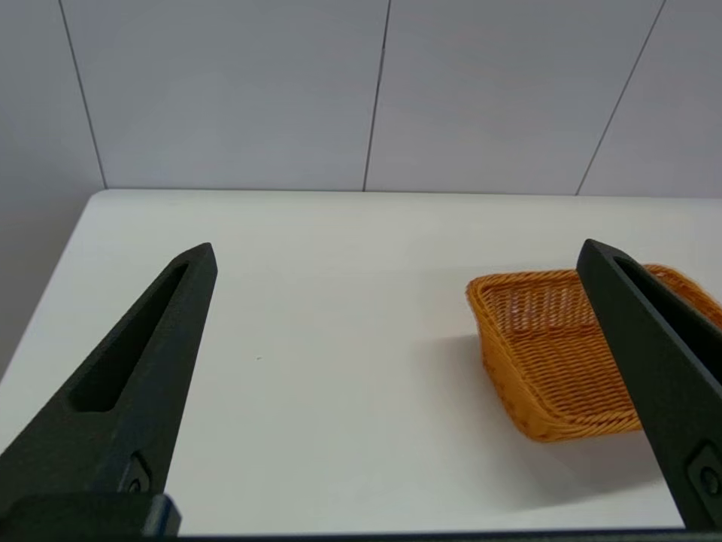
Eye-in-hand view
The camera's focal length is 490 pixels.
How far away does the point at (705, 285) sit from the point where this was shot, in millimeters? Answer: 722 millimeters.
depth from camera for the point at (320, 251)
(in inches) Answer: 26.0 inches.
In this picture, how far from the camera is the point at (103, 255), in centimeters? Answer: 59.7 centimeters.
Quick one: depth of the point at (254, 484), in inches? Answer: 16.1 inches.
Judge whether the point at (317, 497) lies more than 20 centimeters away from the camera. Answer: Yes.
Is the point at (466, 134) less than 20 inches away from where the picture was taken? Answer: No.
